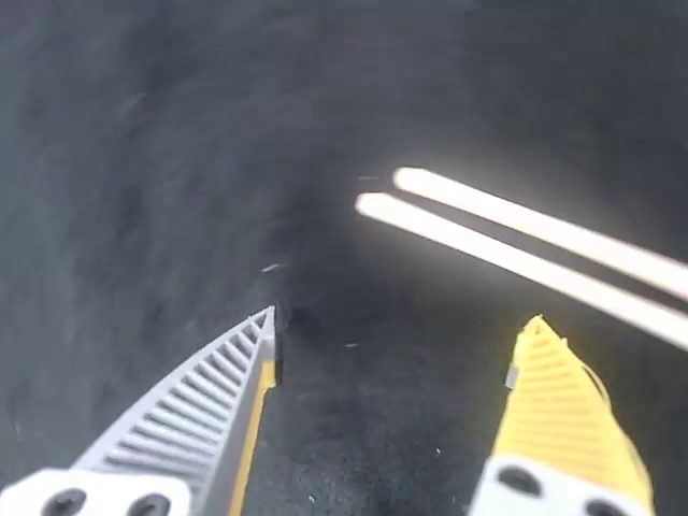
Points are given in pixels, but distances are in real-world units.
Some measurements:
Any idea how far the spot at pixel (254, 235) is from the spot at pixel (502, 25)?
~7.9 centimeters.
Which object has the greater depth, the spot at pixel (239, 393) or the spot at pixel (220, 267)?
The spot at pixel (220, 267).
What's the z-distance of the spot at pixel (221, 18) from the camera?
~11.7 centimeters.
